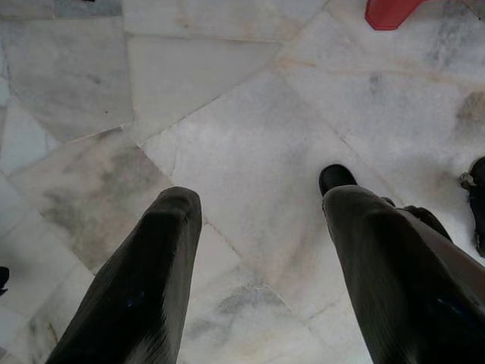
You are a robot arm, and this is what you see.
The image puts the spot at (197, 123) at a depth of 67.4 centimetres.
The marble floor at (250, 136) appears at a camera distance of 66.0 centimetres.
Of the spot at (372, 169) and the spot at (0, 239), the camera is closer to the spot at (372, 169).
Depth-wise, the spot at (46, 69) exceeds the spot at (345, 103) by 9.6 centimetres.
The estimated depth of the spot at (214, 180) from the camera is 68.0 centimetres.
